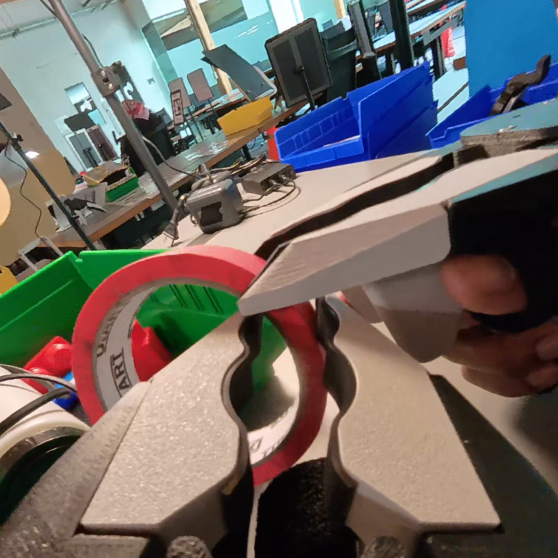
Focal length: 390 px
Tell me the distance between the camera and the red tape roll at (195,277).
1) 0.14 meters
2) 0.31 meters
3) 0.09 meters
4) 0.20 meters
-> 1) 0.14 meters
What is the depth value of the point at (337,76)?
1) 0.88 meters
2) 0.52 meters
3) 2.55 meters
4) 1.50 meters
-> 3) 2.55 meters
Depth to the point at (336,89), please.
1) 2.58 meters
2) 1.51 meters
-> 1) 2.58 meters
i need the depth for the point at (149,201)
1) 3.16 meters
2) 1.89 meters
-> 2) 1.89 meters
